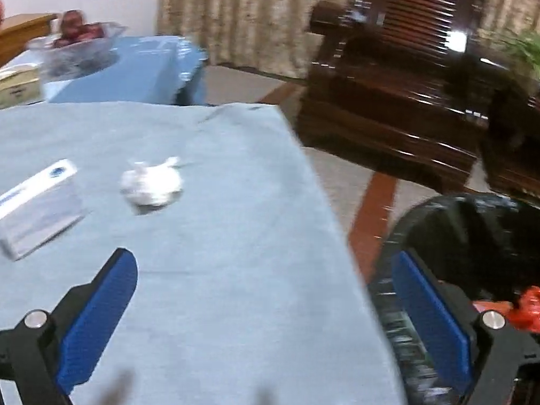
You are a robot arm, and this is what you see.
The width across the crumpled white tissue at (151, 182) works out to 5 centimeters.
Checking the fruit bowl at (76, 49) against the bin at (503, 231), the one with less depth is the bin.
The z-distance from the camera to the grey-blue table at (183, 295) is 26 centimeters.
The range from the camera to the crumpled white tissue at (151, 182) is 32 centimeters.
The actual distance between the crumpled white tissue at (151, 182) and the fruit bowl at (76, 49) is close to 51 centimeters.
